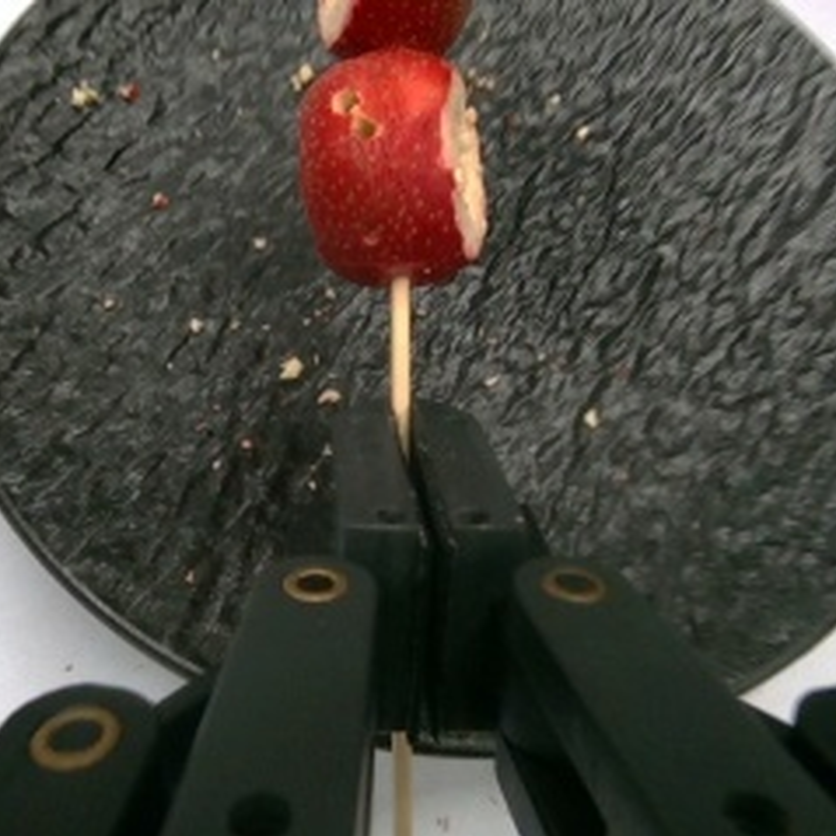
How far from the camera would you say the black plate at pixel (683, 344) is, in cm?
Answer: I'd estimate 16.1 cm.
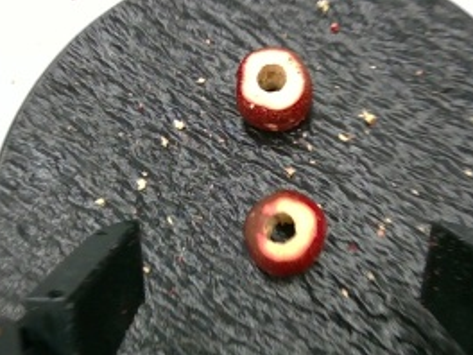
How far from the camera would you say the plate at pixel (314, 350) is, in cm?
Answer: I'd estimate 13.2 cm.
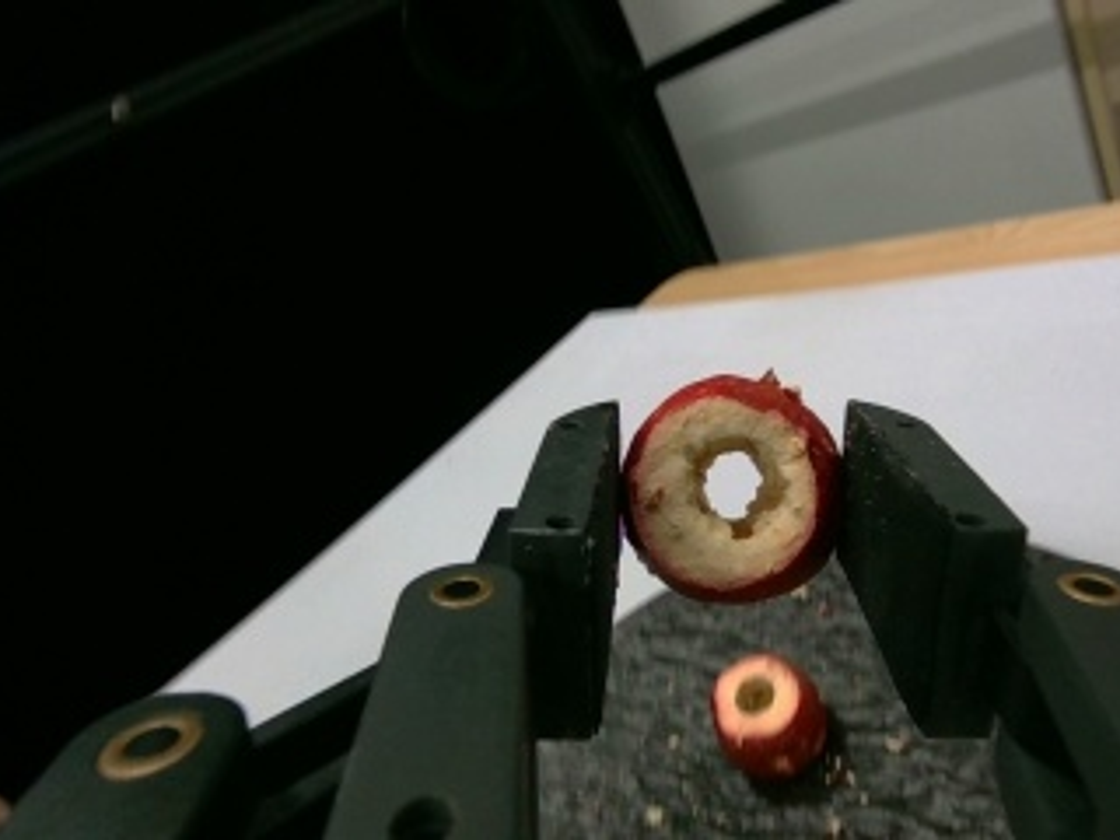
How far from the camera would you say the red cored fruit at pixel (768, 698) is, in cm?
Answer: I'd estimate 20.0 cm.
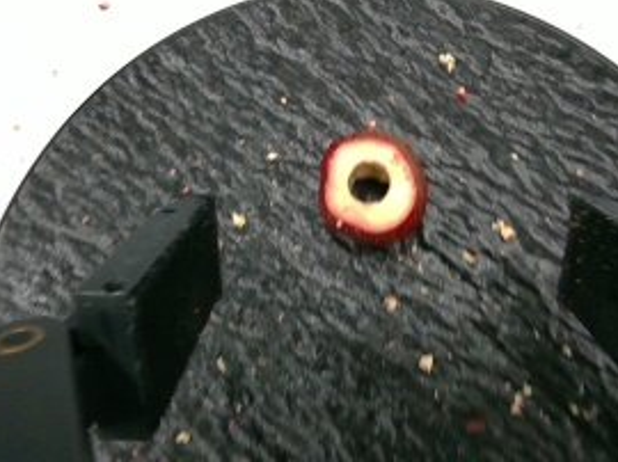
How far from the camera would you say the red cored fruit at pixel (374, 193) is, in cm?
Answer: I'd estimate 13.2 cm.
